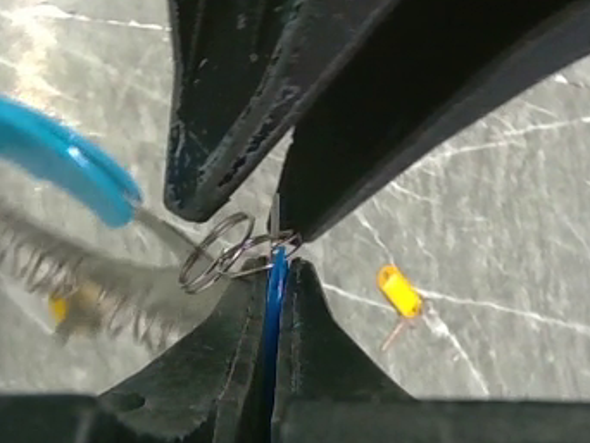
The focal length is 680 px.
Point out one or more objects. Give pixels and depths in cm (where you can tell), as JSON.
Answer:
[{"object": "keyring", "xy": [225, 252]}, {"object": "orange key", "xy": [397, 288], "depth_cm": 55.8}, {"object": "thin blue key", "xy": [276, 300], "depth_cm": 11.9}, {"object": "springy coil", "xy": [68, 273], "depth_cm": 42.8}, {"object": "light-blue strip", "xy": [16, 143]}]

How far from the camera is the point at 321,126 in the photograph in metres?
0.15

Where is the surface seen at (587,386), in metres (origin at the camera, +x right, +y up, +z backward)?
(0.292, -0.165, -0.680)

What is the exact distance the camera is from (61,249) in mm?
427

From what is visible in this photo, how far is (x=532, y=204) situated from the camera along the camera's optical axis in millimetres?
652

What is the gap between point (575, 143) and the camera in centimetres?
68.9

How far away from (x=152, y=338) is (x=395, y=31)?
0.36 metres

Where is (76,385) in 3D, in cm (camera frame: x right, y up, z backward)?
(-13.6, -10.2, -42.9)

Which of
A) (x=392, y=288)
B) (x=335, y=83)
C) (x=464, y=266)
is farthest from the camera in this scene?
(x=464, y=266)

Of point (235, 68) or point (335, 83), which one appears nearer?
point (235, 68)

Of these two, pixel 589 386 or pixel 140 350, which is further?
pixel 589 386

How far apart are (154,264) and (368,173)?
342 mm

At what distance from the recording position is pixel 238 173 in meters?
0.13

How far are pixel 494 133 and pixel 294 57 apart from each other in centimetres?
56.1

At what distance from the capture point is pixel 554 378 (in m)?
0.66

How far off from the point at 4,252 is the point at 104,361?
9.2cm

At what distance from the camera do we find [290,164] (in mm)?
154

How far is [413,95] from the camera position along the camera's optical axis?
12.7 cm
